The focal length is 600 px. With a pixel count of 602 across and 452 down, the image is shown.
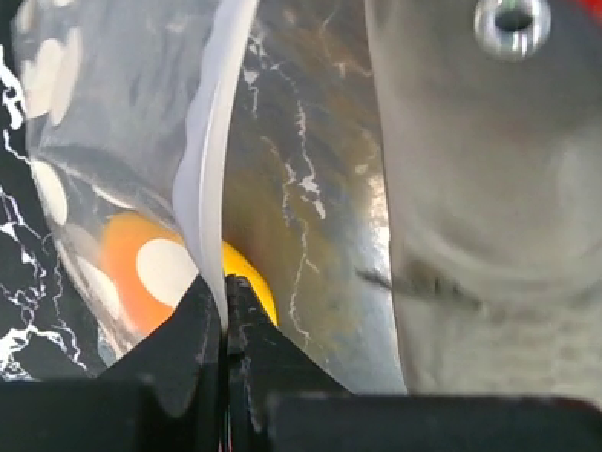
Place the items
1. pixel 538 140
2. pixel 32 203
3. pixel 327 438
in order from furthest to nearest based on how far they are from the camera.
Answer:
1. pixel 32 203
2. pixel 538 140
3. pixel 327 438

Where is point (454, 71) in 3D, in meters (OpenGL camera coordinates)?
(0.022, 0.022, -0.088)

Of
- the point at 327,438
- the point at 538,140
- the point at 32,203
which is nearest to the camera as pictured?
the point at 327,438

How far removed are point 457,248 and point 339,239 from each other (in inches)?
10.34

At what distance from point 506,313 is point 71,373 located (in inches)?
12.79

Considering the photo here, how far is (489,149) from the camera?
87 millimetres

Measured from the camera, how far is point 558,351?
0.093m

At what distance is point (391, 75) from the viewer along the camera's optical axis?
3.70 inches

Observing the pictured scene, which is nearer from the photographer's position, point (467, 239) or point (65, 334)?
point (467, 239)

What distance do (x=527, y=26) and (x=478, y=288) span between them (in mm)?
38

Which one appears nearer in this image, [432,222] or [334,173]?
[432,222]

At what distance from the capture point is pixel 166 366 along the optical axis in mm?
86

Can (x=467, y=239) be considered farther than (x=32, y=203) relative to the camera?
No

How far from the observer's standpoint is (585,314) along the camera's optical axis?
0.090 metres

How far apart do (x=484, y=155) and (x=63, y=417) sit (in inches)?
2.78

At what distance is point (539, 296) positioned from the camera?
0.091 meters

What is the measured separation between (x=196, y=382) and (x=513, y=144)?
54 millimetres

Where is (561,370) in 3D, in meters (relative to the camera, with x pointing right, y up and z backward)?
(0.039, -0.021, -0.094)

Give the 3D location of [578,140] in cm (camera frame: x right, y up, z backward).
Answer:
(3.6, 1.1, -8.3)

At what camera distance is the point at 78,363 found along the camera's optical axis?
0.357 metres

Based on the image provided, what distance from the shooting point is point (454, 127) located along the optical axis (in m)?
0.089

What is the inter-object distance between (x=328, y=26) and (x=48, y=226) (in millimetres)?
201

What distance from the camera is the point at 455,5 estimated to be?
0.288ft
